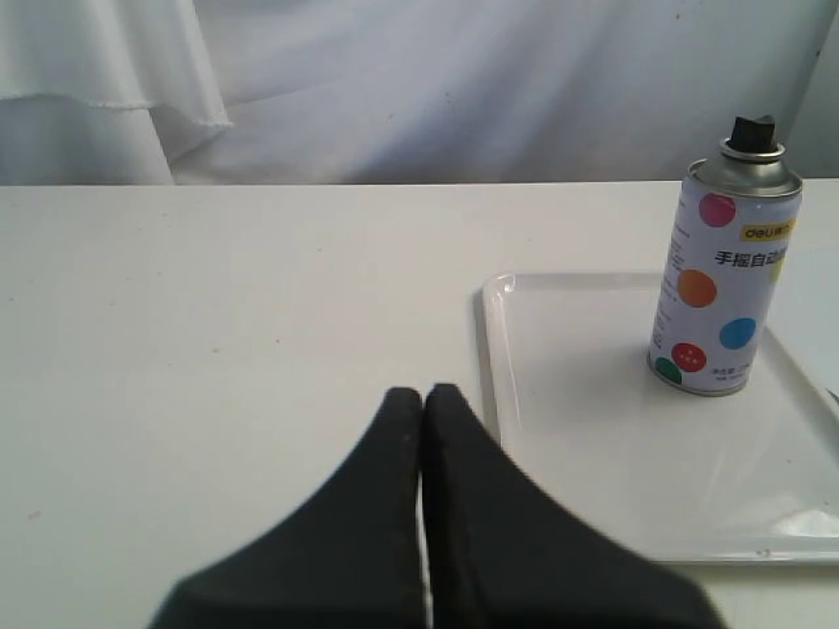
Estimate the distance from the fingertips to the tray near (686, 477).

27.6 centimeters.

